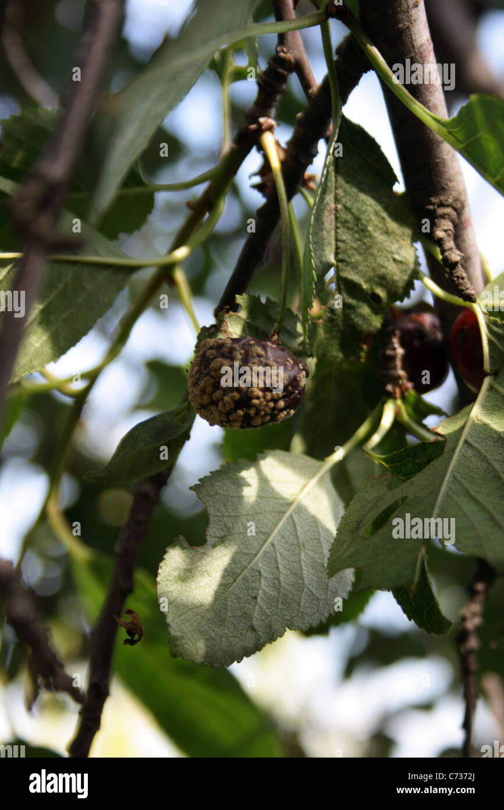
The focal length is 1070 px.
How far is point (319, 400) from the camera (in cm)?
21.7
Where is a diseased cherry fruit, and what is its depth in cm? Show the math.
Position in the image: (244, 382)
Edge pixels: (188, 379), (304, 384)
Apparent size = √((304 − 188)² + (384 − 379)²) = 116 px
Real size ≈ 1.8 cm
Depth = focal length × real size ÷ apparent size = 1070 × 1.8 ÷ 116 = 16.6 cm
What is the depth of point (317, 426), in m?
0.219
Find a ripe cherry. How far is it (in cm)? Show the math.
Position in the image: (422, 347)
Edge pixels: (414, 307), (429, 390)
Apparent size = √((429 − 414)² + (390 − 307)²) = 84 px
Real size ≈ 1.6 cm
Depth = focal length × real size ÷ apparent size = 1070 × 1.6 ÷ 84 = 20.4 cm
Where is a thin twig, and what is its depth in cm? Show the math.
Position in the image: (115, 608)
Edge pixels: (76, 756), (170, 465)
Apparent size = √((170 − 76)² + (756 − 465)²) = 306 px
Real size ≈ 6.0 cm
Depth = focal length × real size ÷ apparent size = 1070 × 6.0 ÷ 306 = 21.0 cm
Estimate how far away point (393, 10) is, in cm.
16.7
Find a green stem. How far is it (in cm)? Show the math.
Position in the image: (284, 222)
Edge pixels: (270, 132), (278, 333)
Apparent size = √((278 − 270)² + (333 − 132)²) = 201 px
Real size ≈ 3.4 cm
Depth = focal length × real size ÷ apparent size = 1070 × 3.4 ÷ 201 = 18.1 cm
